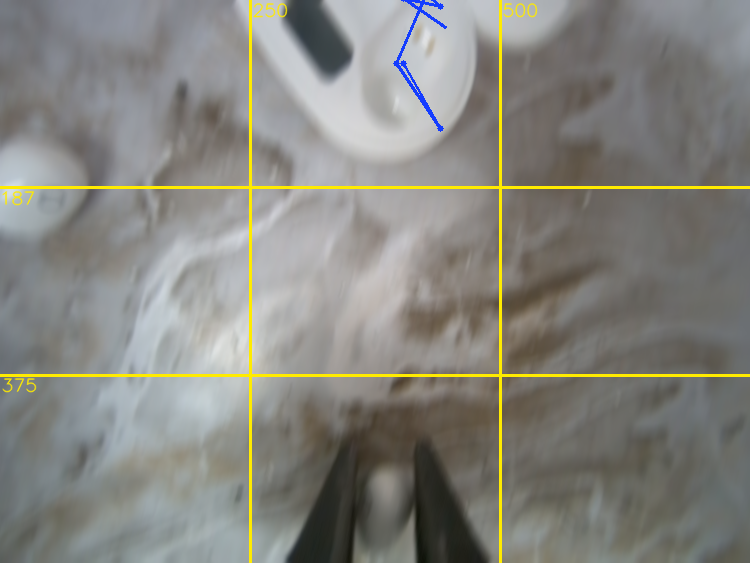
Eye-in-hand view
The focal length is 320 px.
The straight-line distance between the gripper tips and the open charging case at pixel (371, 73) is 95 mm.
